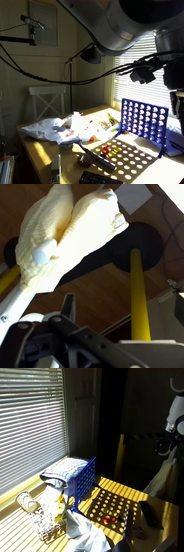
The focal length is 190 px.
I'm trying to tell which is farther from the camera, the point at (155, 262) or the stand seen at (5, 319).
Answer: point at (155, 262)
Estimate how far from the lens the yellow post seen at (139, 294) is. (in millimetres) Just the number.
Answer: 800
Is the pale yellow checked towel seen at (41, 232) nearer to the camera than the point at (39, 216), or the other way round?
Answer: pale yellow checked towel seen at (41, 232)
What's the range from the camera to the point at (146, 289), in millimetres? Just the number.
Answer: 1390
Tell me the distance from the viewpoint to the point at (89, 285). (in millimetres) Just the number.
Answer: 1436
